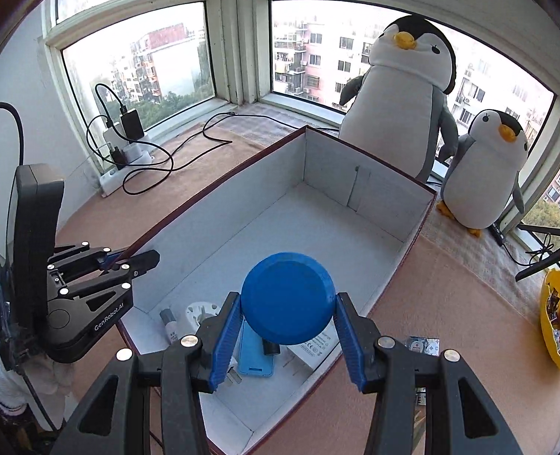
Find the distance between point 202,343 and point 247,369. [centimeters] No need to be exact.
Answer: My estimate is 16 cm.
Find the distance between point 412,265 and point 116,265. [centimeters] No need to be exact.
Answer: My estimate is 34 cm.
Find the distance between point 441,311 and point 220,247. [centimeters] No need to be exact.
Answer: My estimate is 30 cm.
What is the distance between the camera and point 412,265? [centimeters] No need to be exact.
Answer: It's roughly 27 cm from the lens.
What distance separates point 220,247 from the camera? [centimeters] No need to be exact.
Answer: The depth is 29 cm.
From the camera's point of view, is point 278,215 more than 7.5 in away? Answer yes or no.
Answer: yes
